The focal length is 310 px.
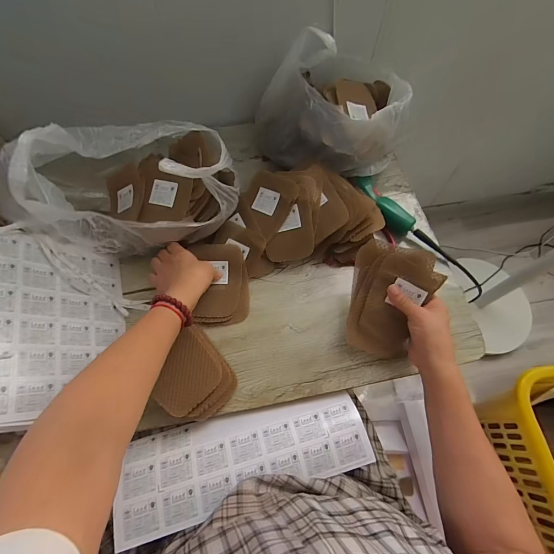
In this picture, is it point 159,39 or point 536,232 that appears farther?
point 536,232

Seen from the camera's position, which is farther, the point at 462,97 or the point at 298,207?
the point at 462,97

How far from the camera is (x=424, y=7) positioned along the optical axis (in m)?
1.524

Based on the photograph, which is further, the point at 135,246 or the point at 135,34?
the point at 135,34

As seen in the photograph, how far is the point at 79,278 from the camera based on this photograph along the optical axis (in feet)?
1.573

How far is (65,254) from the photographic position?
48.2 cm

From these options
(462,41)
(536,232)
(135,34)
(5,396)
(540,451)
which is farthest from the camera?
(462,41)

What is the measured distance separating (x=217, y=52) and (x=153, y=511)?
0.906 metres

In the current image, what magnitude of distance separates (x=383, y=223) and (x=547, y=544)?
696mm

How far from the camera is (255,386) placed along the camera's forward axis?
1.531 feet

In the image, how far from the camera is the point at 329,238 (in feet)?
1.761

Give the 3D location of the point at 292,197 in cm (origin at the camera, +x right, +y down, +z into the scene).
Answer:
(2.7, -13.4, 52.8)

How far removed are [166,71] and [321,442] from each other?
83.0 centimetres

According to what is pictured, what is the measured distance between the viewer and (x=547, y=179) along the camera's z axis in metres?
1.337

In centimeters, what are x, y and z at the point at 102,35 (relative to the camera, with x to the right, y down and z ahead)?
(-36.2, -50.0, 64.4)

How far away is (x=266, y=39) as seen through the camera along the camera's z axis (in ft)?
2.478

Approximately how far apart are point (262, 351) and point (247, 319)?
5.8cm

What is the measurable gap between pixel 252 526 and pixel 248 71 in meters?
0.880

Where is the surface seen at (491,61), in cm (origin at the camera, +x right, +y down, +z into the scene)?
(101.8, -102.3, 147.5)

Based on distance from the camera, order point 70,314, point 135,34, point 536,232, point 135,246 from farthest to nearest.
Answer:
point 536,232 > point 135,34 > point 135,246 > point 70,314

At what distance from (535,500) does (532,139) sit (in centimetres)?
143.3

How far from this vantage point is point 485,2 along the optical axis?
53.81 inches

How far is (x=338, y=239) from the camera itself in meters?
0.536
